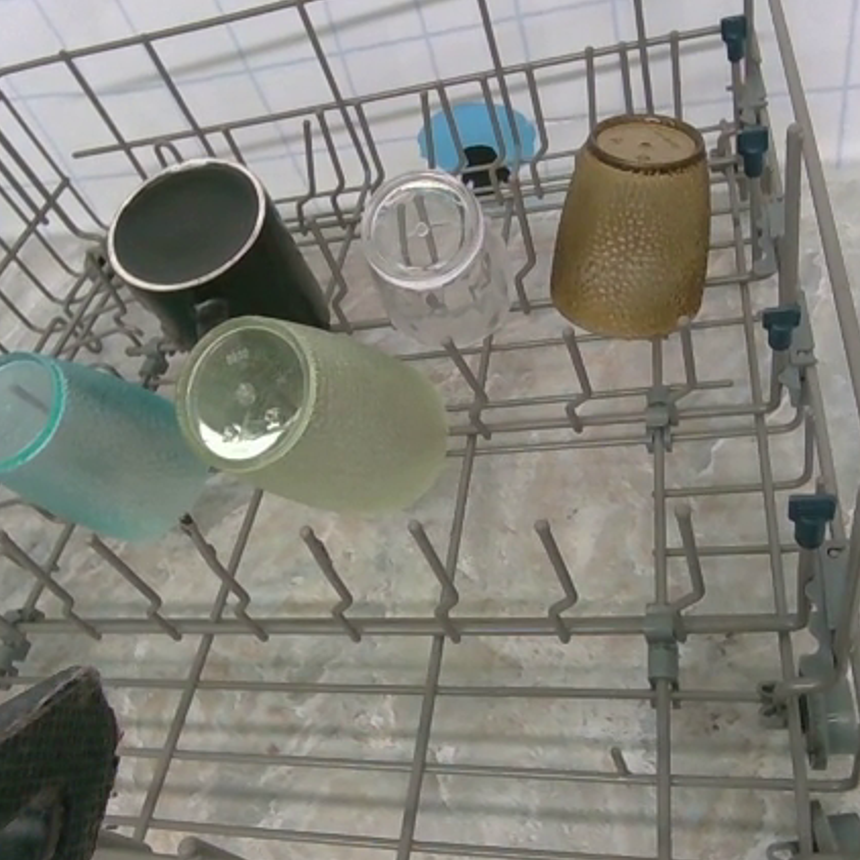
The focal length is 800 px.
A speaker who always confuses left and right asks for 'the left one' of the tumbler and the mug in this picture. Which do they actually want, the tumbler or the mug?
The tumbler.

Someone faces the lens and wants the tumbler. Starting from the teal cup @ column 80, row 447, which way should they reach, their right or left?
Left.

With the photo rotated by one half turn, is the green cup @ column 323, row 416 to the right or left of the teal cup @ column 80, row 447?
Left.

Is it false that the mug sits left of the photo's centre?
No.

